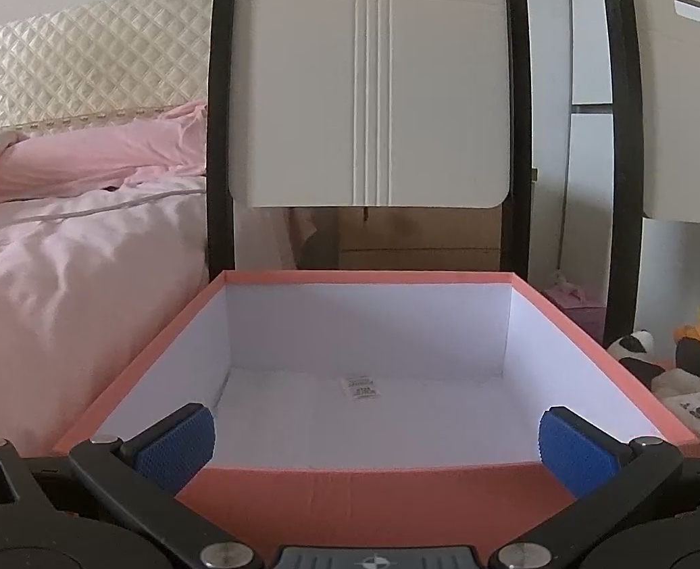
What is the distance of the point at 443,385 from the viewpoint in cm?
51.8

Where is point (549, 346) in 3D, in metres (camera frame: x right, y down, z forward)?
(0.168, 0.052, 0.403)

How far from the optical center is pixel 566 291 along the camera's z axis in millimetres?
1284

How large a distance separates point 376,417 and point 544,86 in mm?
1229

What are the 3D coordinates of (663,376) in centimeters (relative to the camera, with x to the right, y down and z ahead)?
(25.0, 7.4, 34.6)

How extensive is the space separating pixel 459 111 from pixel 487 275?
174mm

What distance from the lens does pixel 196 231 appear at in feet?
1.76

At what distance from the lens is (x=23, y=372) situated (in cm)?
22.0

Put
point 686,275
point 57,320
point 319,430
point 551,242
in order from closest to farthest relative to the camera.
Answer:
point 57,320
point 319,430
point 686,275
point 551,242

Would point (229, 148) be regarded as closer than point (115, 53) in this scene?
Yes

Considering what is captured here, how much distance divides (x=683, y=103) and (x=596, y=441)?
0.57 m

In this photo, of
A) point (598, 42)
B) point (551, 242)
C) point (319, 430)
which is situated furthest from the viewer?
point (551, 242)

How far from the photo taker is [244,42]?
0.48m

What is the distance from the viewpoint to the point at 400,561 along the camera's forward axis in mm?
59

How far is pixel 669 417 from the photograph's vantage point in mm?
221

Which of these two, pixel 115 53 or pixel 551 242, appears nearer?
pixel 115 53

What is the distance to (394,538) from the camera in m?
0.19

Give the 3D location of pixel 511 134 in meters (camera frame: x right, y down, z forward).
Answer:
(0.171, -0.161, 0.504)

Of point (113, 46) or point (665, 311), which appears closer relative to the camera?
point (665, 311)

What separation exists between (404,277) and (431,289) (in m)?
0.03

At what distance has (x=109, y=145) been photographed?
35.76 inches

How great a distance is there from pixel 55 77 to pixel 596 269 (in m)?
1.58

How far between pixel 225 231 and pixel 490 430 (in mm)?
330
